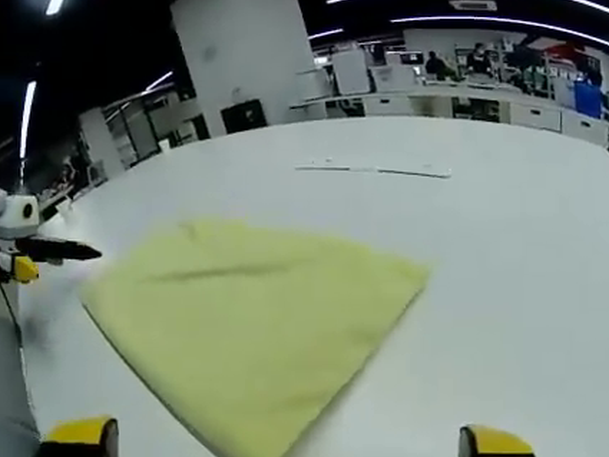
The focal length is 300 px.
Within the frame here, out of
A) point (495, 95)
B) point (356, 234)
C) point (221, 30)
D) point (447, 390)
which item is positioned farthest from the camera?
point (221, 30)

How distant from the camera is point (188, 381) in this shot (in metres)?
0.178

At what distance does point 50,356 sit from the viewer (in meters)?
0.224

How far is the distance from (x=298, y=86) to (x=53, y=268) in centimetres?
249.9

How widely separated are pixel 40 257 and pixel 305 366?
1.337ft

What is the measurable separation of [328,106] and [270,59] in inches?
29.65

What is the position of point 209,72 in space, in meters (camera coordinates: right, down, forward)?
(-0.921, -1.658, 2.727)

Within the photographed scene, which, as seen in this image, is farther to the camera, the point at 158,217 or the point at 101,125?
the point at 101,125

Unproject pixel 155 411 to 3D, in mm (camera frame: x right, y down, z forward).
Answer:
(-100, 120, 157)

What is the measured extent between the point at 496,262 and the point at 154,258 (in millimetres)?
393

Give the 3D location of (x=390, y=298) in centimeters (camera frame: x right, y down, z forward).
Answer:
(6.4, 5.0, 21.3)

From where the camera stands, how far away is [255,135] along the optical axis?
116.5 centimetres

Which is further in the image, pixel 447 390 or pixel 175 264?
pixel 175 264

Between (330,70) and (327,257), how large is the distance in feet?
8.205

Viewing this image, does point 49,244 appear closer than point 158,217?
Yes

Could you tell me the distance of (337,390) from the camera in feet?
0.504

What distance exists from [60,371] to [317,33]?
637.1 cm

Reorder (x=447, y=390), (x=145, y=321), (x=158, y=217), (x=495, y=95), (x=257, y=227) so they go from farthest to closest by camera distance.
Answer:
(x=495, y=95) > (x=158, y=217) > (x=257, y=227) > (x=145, y=321) > (x=447, y=390)

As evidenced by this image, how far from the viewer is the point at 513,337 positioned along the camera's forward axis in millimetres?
157

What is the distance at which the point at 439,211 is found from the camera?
325 mm

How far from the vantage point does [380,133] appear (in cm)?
75.0

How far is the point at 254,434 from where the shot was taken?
13.6 centimetres

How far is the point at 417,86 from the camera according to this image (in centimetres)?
219.4
